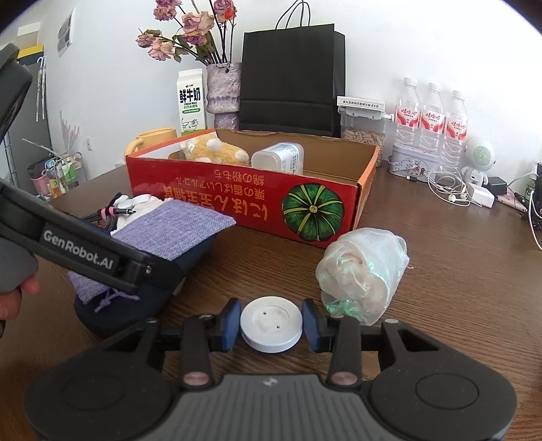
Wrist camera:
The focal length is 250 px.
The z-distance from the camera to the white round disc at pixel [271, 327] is 13.9 cm.
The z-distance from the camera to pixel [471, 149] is 40.7 cm.
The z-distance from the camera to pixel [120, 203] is 32.0 cm.
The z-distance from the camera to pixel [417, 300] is 18.4 cm.
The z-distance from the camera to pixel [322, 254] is 23.7 cm.
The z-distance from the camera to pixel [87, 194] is 39.1 cm.
